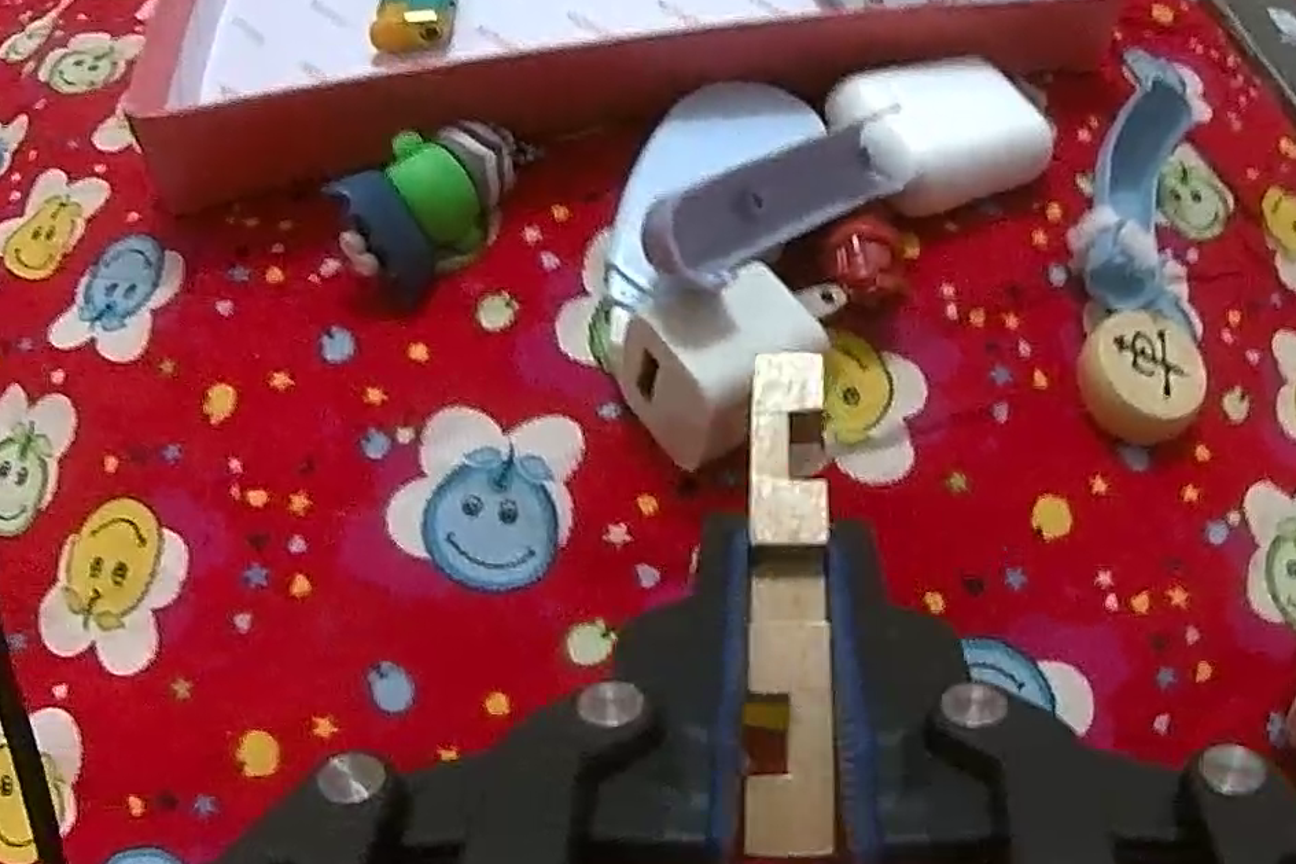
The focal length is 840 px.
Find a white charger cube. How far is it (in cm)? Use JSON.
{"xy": [691, 349], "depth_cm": 14.5}
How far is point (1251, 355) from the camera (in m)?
0.194
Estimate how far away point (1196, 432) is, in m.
0.179
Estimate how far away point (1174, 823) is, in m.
0.064
